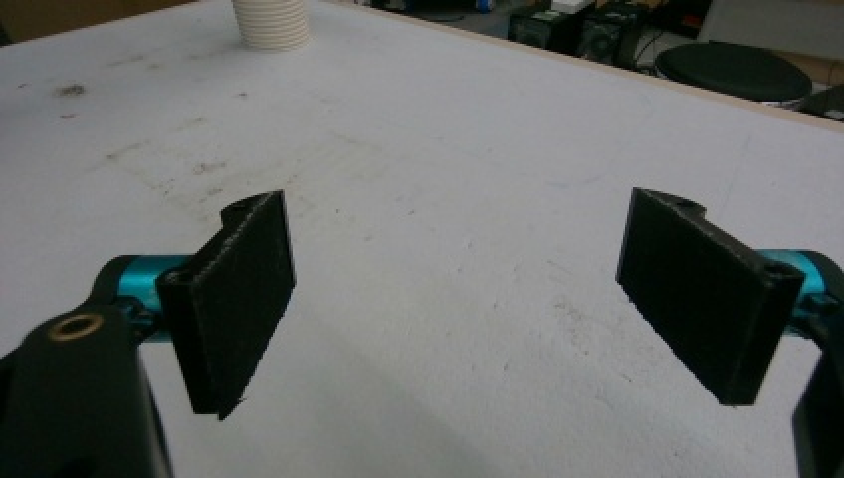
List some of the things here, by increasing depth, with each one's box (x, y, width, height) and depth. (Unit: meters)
black round stool: [655, 44, 157, 66]; 0.942 m
black speaker: [508, 6, 85, 50]; 1.450 m
black speaker: [575, 2, 74, 68]; 1.502 m

